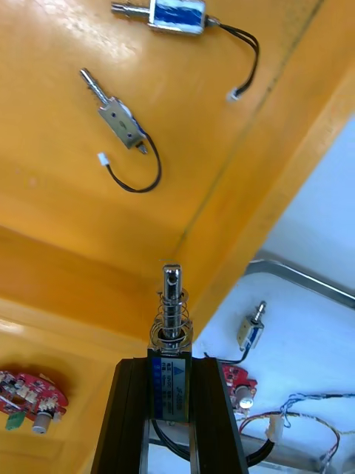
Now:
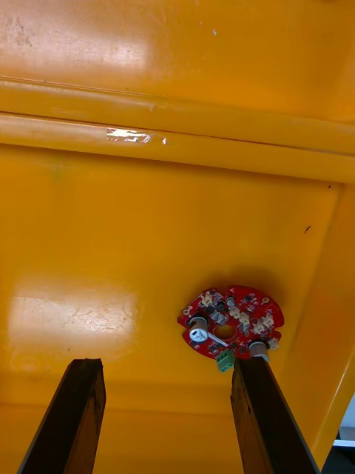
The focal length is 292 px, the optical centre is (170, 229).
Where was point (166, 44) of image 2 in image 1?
out of view
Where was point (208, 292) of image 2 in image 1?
[1, 372]
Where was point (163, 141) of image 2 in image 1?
out of view
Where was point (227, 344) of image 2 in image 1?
[20, 408]
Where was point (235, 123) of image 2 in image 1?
out of view
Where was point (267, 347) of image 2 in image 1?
[51, 417]
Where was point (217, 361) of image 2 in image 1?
[8, 419]
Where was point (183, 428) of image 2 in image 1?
out of view
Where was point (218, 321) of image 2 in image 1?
[10, 391]
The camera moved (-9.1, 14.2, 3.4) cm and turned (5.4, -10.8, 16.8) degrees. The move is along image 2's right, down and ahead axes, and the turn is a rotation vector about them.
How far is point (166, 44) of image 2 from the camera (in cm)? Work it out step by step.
In image 1: out of view, so can't triangulate
Depth ≈ 19.4 cm
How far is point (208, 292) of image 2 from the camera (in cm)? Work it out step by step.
In image 1: (1, 372)
Lens distortion: small
Without the rotation = (1, 372) rotated by (-5.4, 10.8, -16.8) degrees = (110, 431)
Disparity in y = 431 − 292 = 139 px
Pixels from centre = 431 − 229 = 202 px
Depth = (focal length × move down − pixels from centre × move ahead) / disparity = (292 × 14.2 − 202 × 3.4) / 139 = (4146.4 − 686.8) / 139 = 3459.6 / 139 = 24.9 cm
